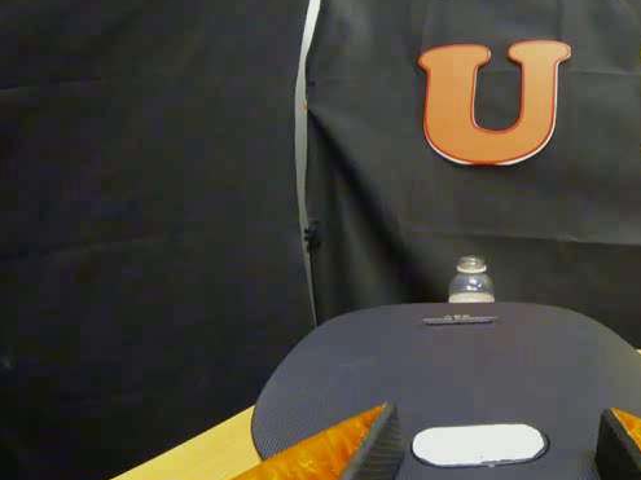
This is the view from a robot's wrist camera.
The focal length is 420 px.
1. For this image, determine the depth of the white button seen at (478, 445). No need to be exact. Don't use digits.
five inches
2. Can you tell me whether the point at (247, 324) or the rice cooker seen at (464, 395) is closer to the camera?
the rice cooker seen at (464, 395)
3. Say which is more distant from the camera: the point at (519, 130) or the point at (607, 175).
the point at (519, 130)
